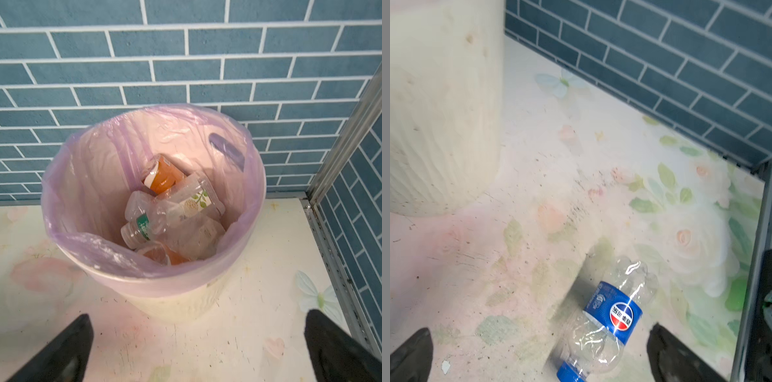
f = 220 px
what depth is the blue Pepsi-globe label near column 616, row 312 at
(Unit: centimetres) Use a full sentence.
Looking through the camera, the blue Pepsi-globe label near column 616, row 312 is about 24.9 cm away.
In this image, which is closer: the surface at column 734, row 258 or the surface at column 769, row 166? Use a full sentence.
Of the surface at column 734, row 258 and the surface at column 769, row 166, nearest the camera position is the surface at column 734, row 258.
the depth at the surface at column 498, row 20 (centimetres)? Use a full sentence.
The photo places the surface at column 498, row 20 at a depth of 17.9 cm.
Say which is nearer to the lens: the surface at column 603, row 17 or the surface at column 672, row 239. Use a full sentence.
Of the surface at column 672, row 239 and the surface at column 603, row 17, the one nearer the lens is the surface at column 672, row 239.
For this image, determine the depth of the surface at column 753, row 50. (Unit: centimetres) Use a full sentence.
The estimated depth of the surface at column 753, row 50 from the camera is 44.1 cm.
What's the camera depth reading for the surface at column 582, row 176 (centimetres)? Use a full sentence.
The estimated depth of the surface at column 582, row 176 from the camera is 39.4 cm.
